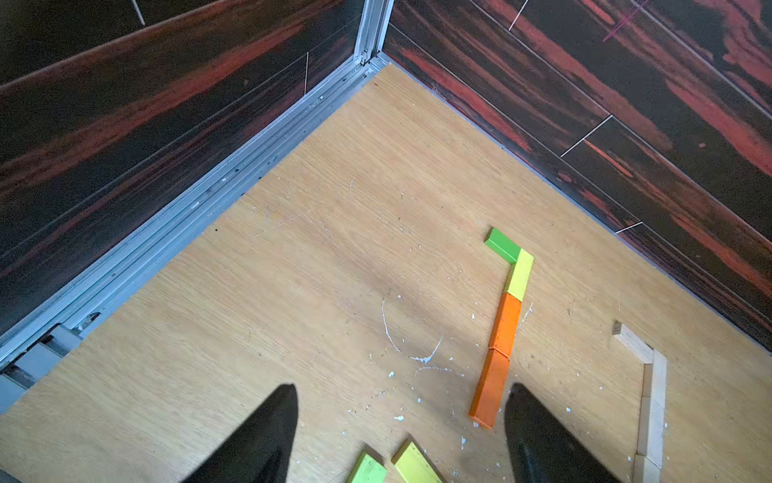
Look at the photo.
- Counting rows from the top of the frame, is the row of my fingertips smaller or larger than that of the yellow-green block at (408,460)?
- smaller
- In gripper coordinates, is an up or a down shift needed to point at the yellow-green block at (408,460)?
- down
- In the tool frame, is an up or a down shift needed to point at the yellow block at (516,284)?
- down
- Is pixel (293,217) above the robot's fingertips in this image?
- yep
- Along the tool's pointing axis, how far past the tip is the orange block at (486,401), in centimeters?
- approximately 16.7 cm
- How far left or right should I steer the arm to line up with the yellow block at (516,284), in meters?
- right: 0.197 m
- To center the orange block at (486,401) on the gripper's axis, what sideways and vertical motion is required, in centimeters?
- right: 11.9 cm, down: 24.4 cm
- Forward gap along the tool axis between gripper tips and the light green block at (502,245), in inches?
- approximately 13.8 in
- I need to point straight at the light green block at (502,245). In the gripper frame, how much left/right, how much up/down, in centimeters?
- right: 18.4 cm, down: 12.3 cm
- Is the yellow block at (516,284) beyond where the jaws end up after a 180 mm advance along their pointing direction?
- yep
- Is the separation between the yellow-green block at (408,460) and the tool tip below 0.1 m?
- nope
